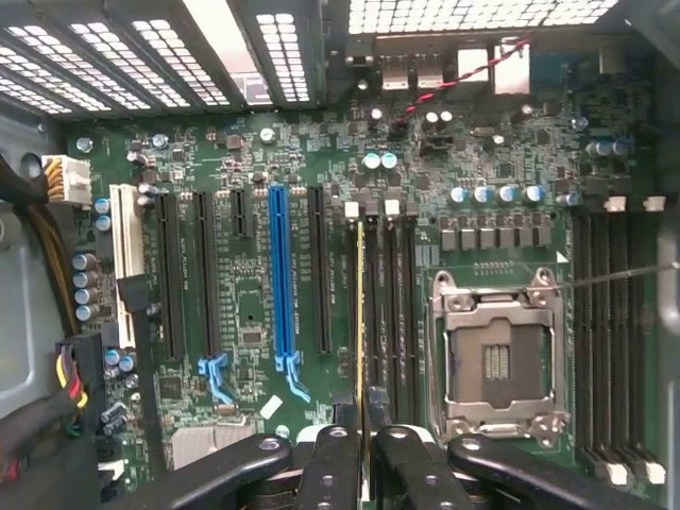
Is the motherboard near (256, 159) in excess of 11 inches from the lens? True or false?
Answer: False
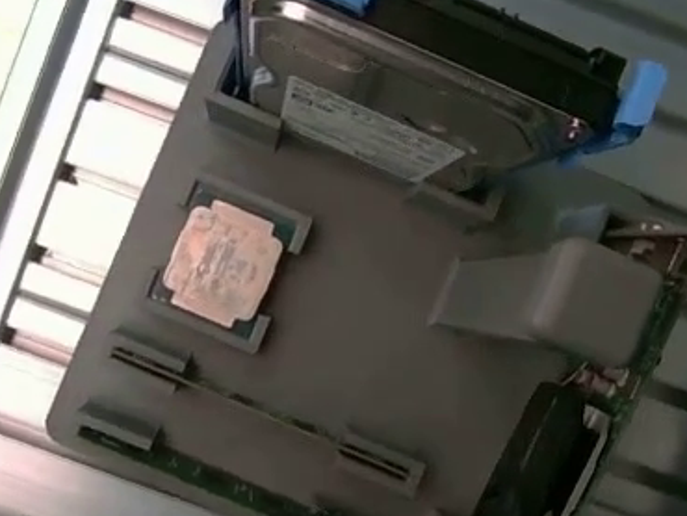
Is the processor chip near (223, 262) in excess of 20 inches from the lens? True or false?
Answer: False
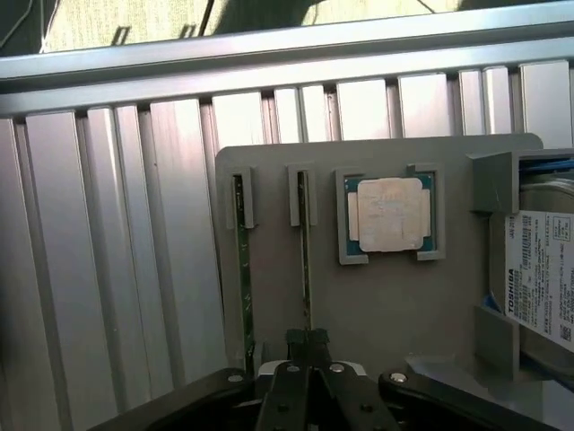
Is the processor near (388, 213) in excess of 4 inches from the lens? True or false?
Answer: True
